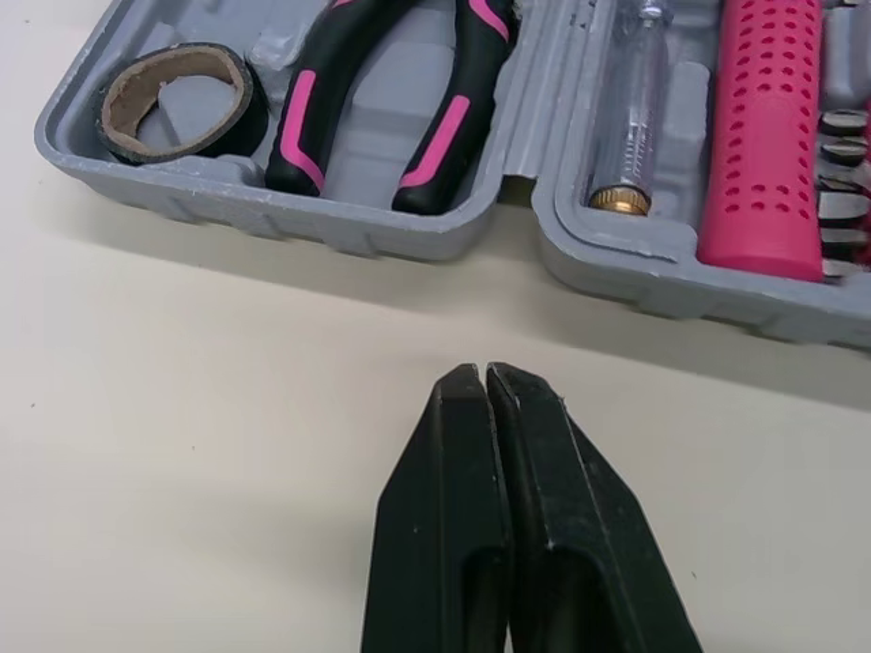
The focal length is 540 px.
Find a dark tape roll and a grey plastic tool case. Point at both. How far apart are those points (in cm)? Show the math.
Dark tape roll: pixel (128, 98), depth ≈ 15.2 cm
Grey plastic tool case: pixel (630, 259), depth ≈ 11.2 cm
Difference across the image ≈ 14.0 cm
Depth difference = 15.2 − 11.2 = 4.0 cm
Straight-line distance = √(difference across the image² + depth difference²) = √(14.0² + 4.0²) = 14.6 cm
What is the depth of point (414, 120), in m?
0.144
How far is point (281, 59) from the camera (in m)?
0.150
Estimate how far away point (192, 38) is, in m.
0.167
